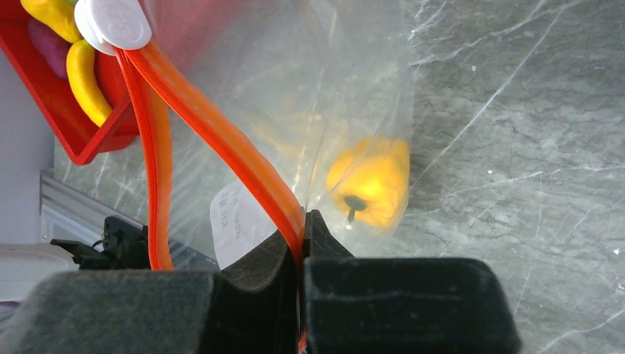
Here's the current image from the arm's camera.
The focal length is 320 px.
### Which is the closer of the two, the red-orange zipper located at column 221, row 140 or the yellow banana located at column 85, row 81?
red-orange zipper

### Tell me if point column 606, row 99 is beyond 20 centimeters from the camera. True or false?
True.

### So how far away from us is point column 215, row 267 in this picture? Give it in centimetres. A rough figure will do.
50

